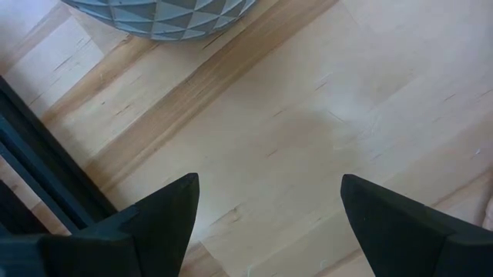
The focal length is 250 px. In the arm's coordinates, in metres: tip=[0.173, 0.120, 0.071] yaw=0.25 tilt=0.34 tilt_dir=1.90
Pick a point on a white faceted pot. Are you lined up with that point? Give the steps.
White faceted pot: at (179, 22)
Spot straight below the gripper: (265, 167)
Offset right in the picture ≈ -0.042 m
Offset up in the picture ≈ 0.074 m
Picture right, in the arm's axes = (cos(yaw), sin(yaw)) = (cos(0.25), sin(0.25)) = (0.969, 0.247)
Picture up, in the arm's axes = (-sin(yaw), cos(yaw)) = (-0.247, 0.969)
Move = offset right * picture right + offset up * picture up = -0.042 * (0.969, 0.247) + 0.074 * (-0.247, 0.969) = (-0.059, 0.061) m
Target = tip + move = (0.173, 0.120) + (-0.059, 0.061) = (0.114, 0.181) m
Distance to move = sqrt((-0.059)^2 + 0.061^2) = 0.085 m
Lined up (within 0.02 m)? 0.085 >= 0.02, so no
